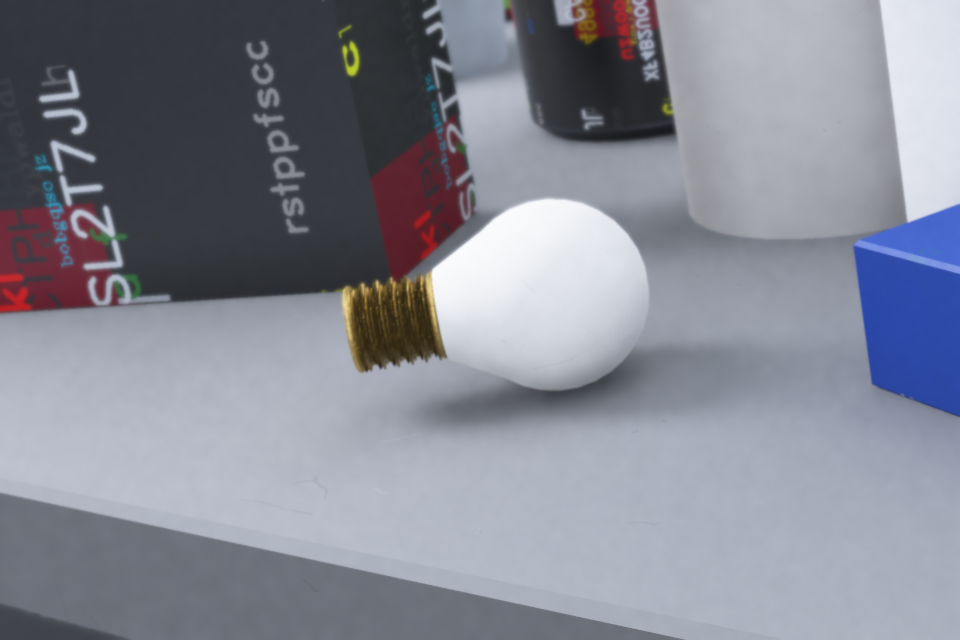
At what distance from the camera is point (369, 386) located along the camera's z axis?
39.0cm

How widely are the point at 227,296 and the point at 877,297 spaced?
0.182m

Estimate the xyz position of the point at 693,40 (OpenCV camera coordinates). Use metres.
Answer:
(0.046, -0.060, 0.427)

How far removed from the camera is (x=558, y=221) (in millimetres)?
354

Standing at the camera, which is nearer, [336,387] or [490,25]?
[336,387]

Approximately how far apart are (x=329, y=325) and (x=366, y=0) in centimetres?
7.3

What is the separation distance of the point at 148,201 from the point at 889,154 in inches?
6.67

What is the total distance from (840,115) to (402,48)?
0.345 feet

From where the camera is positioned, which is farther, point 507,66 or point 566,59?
point 507,66

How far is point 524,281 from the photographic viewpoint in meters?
0.349

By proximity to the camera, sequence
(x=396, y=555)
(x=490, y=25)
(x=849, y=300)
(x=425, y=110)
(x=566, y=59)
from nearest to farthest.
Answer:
(x=396, y=555) → (x=849, y=300) → (x=425, y=110) → (x=566, y=59) → (x=490, y=25)

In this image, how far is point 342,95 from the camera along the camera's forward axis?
1.425 feet

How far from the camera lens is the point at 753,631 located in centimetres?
26.9

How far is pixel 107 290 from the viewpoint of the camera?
18.72 inches

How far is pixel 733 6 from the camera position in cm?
41.5

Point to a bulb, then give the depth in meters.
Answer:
[514, 301], 0.350 meters

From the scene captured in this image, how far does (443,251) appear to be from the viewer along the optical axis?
469 mm

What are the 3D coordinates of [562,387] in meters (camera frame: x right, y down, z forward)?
(0.015, 0.012, 0.361)
